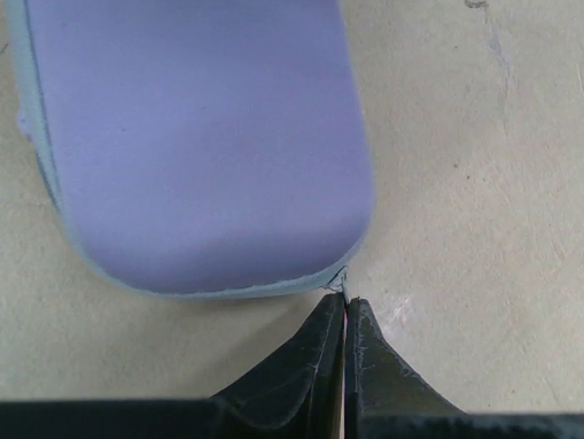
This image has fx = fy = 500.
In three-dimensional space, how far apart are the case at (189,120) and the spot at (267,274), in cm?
~3.7 centimetres
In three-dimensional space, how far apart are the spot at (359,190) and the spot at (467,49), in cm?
~12.0 centimetres
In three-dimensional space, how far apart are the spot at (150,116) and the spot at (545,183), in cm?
~17.2 centimetres
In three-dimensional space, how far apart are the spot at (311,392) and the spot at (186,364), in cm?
~8.1 centimetres
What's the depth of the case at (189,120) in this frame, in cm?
~10.9 centimetres
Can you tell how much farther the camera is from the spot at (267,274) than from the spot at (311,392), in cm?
~3.6 centimetres
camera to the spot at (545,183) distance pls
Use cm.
~20.5 centimetres
